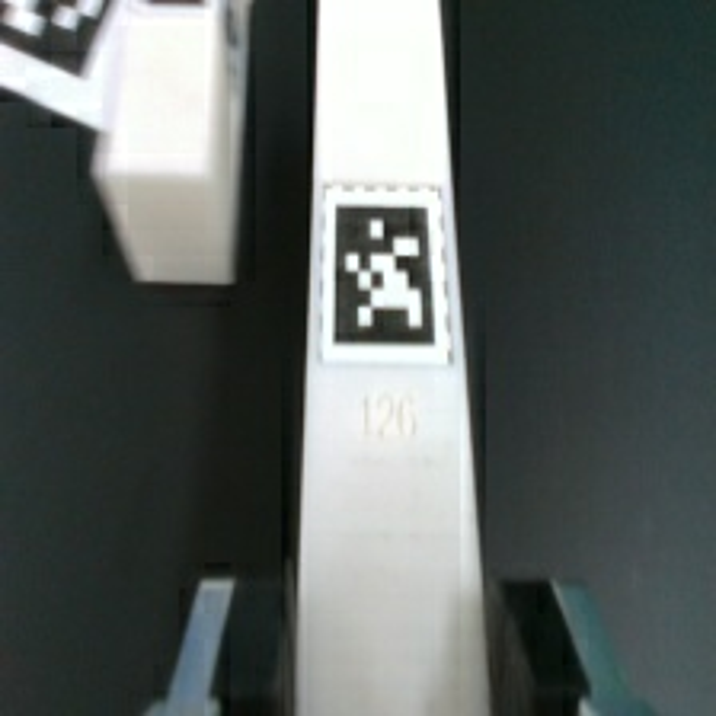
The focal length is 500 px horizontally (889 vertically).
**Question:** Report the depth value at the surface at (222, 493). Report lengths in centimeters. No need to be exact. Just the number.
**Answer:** 14

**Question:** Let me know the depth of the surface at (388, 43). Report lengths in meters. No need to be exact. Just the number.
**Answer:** 0.12

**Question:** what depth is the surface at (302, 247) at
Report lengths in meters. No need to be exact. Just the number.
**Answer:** 0.17

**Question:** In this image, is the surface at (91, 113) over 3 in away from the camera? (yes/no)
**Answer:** yes

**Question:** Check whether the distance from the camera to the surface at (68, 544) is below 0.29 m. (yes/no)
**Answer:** yes

